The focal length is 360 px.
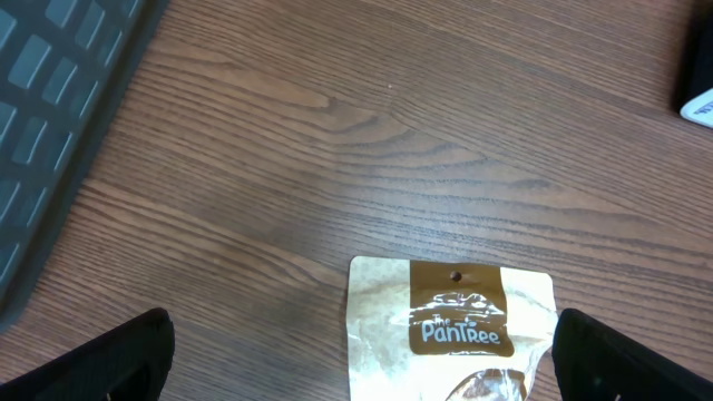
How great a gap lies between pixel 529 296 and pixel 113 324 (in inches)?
11.88

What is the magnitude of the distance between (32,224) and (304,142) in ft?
0.585

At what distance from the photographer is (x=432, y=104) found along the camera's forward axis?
0.947ft

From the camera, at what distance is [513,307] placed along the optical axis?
0.256 m

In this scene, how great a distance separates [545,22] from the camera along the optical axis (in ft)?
0.995

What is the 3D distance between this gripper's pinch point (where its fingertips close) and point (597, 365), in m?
0.054

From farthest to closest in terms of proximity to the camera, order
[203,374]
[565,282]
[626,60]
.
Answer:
[626,60] > [565,282] > [203,374]

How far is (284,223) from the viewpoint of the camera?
270 mm

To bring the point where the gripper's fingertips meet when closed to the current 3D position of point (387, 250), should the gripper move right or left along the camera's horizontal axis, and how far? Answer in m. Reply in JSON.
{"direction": "right", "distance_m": 0.023}

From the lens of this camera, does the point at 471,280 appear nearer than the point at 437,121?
Yes

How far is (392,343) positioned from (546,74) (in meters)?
0.247

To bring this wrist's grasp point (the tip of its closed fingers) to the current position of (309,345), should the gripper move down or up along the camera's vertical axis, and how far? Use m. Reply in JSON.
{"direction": "down", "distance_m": 0.071}

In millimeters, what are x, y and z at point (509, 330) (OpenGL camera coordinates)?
(105, -89, -249)

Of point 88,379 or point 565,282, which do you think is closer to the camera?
point 88,379

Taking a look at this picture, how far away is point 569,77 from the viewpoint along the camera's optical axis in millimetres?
298

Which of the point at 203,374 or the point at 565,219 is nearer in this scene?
the point at 203,374

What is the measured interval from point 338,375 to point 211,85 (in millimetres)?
239

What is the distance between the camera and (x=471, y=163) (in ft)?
0.934

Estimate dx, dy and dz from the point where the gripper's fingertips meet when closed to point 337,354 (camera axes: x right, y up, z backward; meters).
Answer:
(-0.014, -0.077, -0.166)

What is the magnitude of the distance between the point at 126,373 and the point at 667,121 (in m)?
0.394

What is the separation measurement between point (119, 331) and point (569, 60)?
351 millimetres

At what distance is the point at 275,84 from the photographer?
28.3 centimetres

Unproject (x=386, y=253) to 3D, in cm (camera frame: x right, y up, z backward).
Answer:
(2.1, -3.9, -27.2)

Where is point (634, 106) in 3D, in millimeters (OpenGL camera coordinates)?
(231, 79, -299)

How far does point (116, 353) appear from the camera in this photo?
7.3 cm

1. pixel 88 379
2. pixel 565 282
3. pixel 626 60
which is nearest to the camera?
pixel 88 379

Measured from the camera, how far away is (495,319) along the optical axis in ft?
0.821
